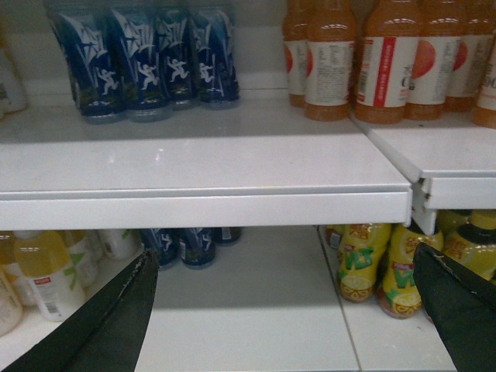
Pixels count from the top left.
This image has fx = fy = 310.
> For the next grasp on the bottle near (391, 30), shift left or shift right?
right
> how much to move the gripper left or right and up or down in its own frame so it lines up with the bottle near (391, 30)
15.5 cm to the right, then 4.9 cm up
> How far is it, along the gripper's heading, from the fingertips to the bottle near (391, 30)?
33.5 cm
